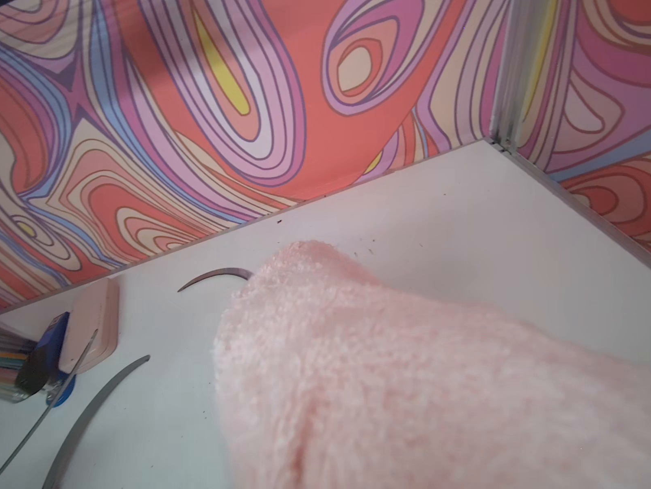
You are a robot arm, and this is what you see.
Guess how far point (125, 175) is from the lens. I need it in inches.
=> About 19.5 inches from the camera.
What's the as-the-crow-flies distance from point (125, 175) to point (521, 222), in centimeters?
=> Estimated: 65.6 centimeters.
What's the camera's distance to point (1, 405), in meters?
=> Roughly 0.432 meters from the viewpoint.
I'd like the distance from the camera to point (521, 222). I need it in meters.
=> The camera is 0.388 meters from point (521, 222).
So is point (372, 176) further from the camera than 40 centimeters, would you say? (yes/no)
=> yes
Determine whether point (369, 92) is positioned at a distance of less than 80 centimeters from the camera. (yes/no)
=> yes
